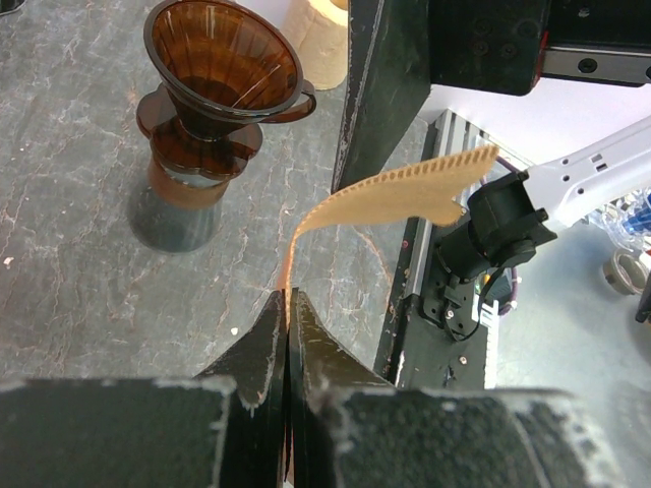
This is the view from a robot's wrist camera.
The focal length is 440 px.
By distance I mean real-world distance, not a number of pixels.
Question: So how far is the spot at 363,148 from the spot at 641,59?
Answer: 94 millimetres

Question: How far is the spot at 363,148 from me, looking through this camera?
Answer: 151 millimetres

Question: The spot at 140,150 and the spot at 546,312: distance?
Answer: 569 millimetres

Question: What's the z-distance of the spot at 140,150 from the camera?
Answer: 457 millimetres

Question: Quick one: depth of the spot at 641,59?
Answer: 150 millimetres

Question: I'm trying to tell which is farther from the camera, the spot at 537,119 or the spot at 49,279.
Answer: the spot at 537,119

